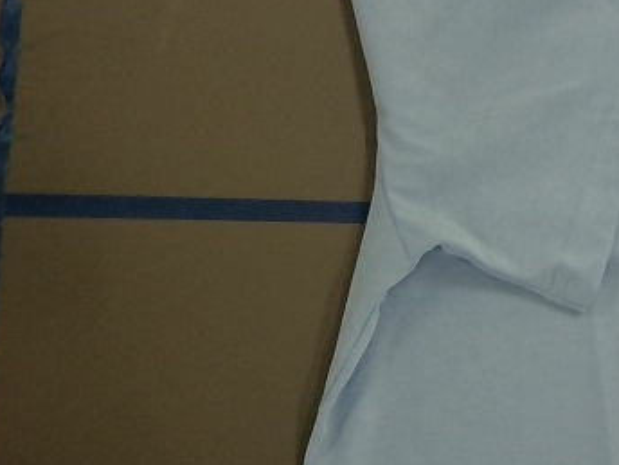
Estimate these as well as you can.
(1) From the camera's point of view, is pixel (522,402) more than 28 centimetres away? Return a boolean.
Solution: true
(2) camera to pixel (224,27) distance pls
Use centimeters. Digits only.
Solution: 38.3
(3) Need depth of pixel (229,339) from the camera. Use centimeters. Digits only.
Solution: 35.4
